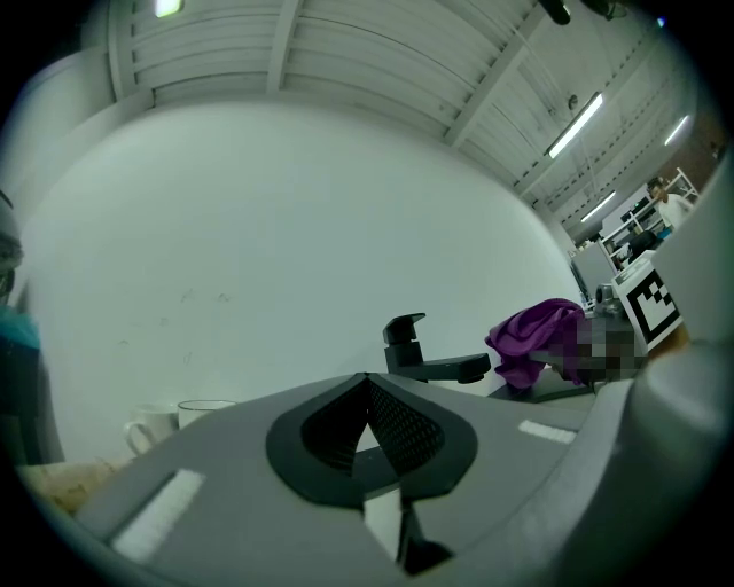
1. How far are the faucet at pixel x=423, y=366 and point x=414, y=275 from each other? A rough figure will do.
about 25 centimeters
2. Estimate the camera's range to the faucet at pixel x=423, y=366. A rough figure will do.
about 18 centimeters
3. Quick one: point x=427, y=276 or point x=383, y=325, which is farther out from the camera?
point x=427, y=276
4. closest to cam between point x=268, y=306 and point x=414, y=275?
point x=268, y=306
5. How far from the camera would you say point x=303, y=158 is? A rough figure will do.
about 46 centimeters
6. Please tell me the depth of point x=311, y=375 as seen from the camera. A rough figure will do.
about 24 centimeters
